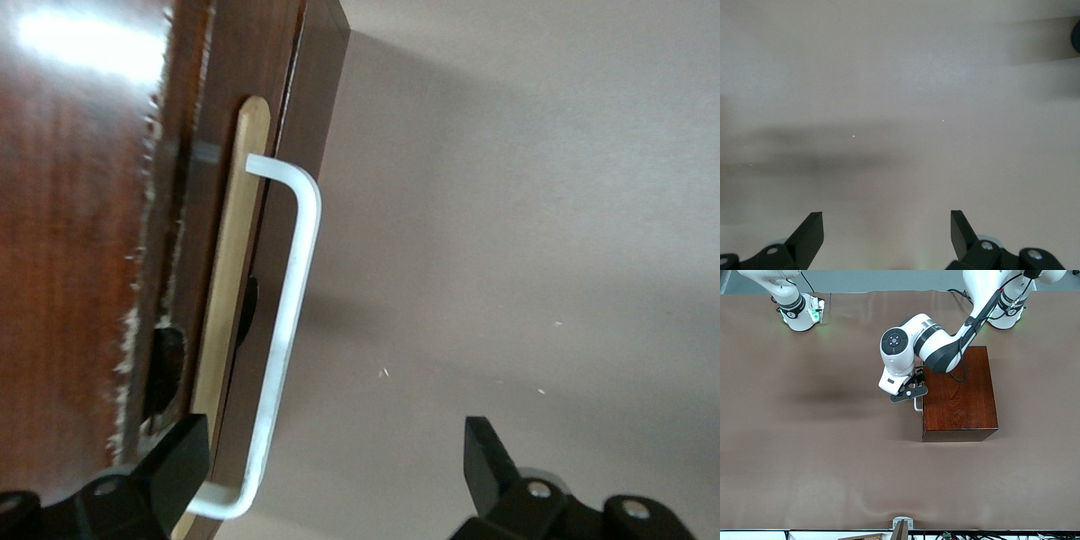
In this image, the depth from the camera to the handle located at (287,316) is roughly 0.18 m.
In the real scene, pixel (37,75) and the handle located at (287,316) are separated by 0.11 m, point to point.
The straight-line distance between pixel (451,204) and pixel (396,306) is 0.09 m.
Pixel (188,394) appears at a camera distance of 0.17 m.
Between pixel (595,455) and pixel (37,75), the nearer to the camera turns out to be pixel (37,75).
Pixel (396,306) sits 0.33 m from the camera.
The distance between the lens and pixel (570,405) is 0.33 m.
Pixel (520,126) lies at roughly 0.30 m from the camera.
